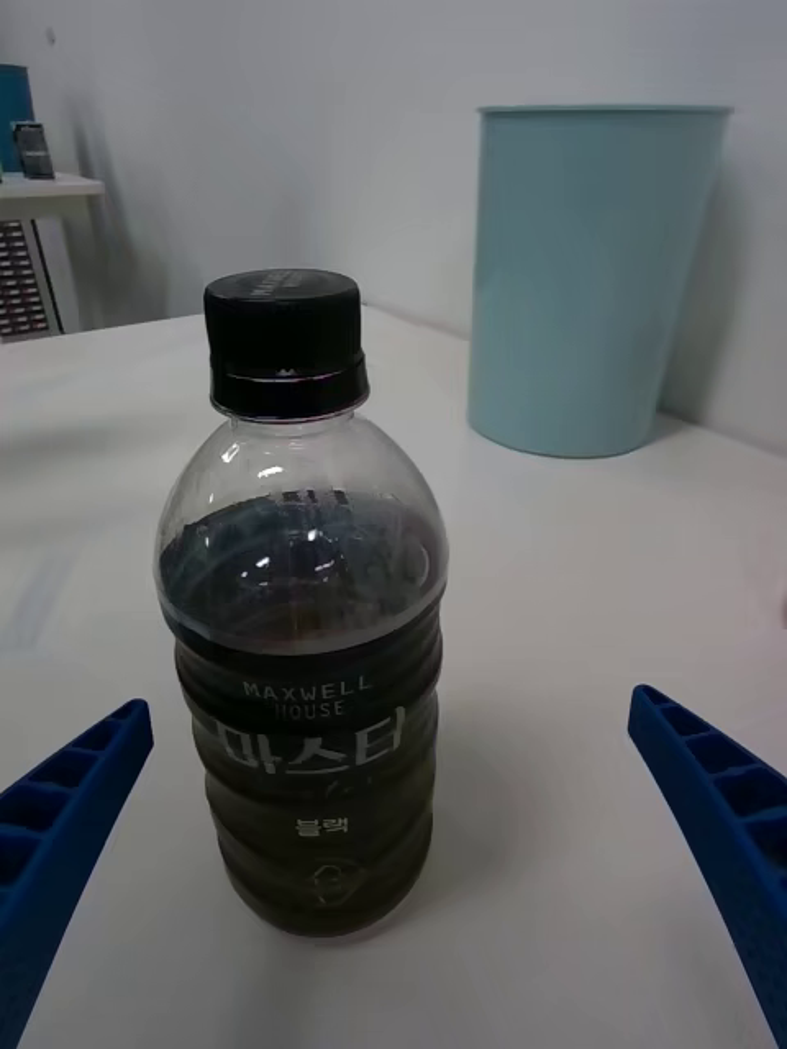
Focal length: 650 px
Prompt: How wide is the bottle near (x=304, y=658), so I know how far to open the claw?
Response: Approx. 6.2 cm

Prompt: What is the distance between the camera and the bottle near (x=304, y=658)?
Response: Approx. 13.0 cm

